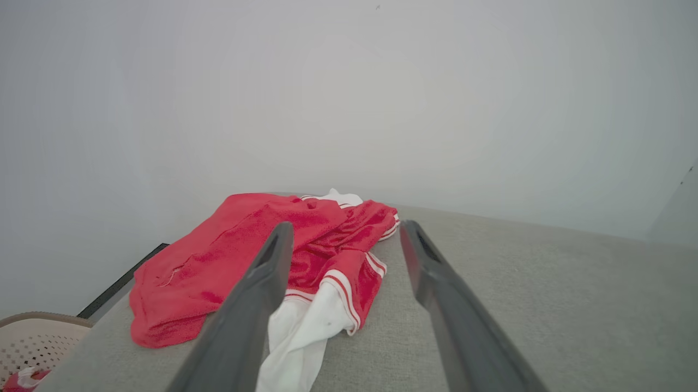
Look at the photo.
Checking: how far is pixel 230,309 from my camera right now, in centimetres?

6.6 centimetres

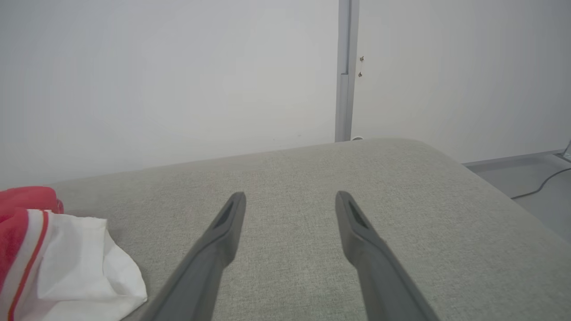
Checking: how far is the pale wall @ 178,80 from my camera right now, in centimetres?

47.5 centimetres

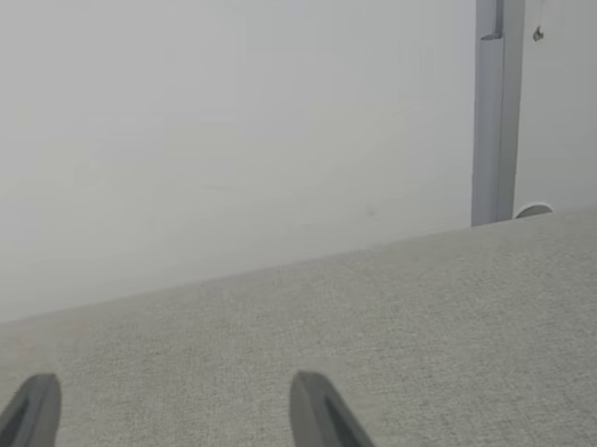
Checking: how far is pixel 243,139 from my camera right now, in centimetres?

55.9 centimetres

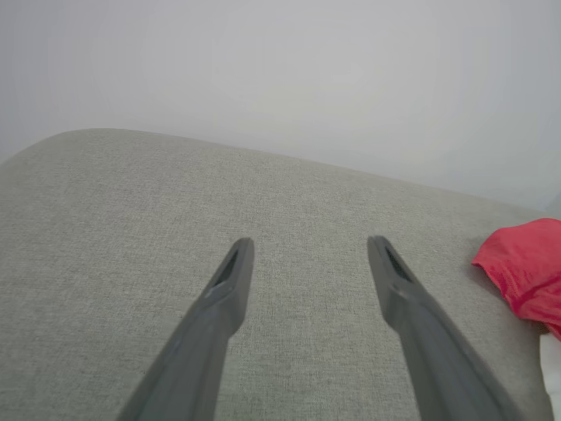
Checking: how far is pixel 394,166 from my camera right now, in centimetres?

56.2 centimetres

